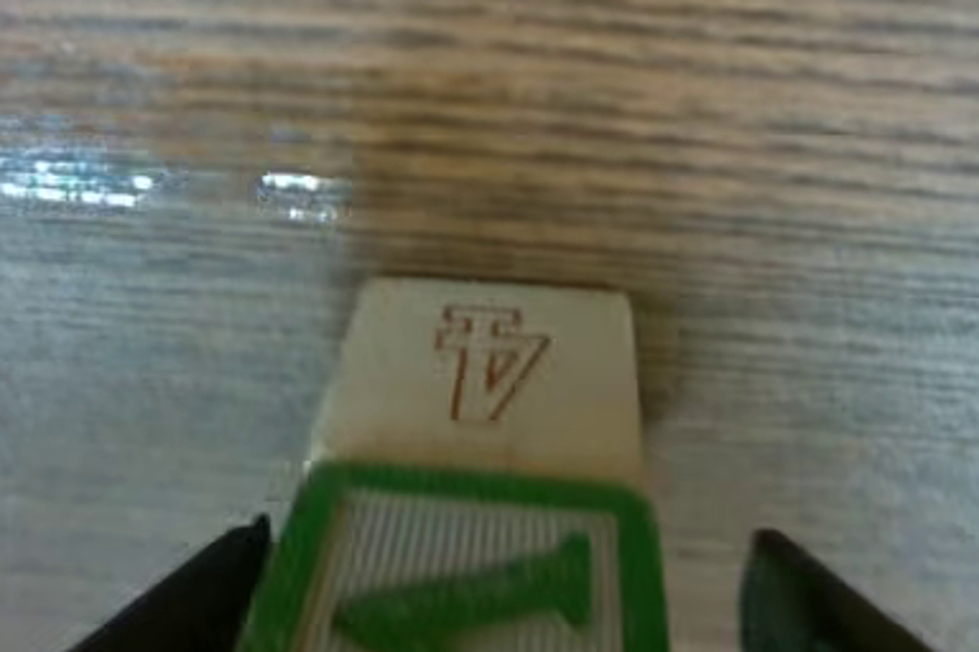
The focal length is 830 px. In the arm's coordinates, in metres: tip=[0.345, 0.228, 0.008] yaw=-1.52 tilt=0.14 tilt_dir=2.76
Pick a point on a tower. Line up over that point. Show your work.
Tower: pixel (483, 383)
Spot straight below the gripper: (515, 446)
Gap right in the picture ≈ -0.002 m
Gap up in the picture ≈ 0.026 m
Picture right, in the arm's axes = (cos(yaw), sin(yaw)) = (cos(-1.52), sin(-1.52)) = (0.051, -0.999)
Picture up, in the arm's axes = (-sin(yaw), cos(yaw)) = (0.999, 0.051)
Move = gap right × picture right + gap up × picture up = -0.002 × (0.051, -0.999) + 0.026 × (0.999, 0.051) = (0.026, 0.003) m
Target = tip + move = (0.345, 0.228) + (0.026, 0.003) = (0.371, 0.231) m
Length of the move = √(0.026² + 0.003²) = 0.026 m
Lined up to begin with (within 0.02 m)? 0.026 ≥ 0.02, so no
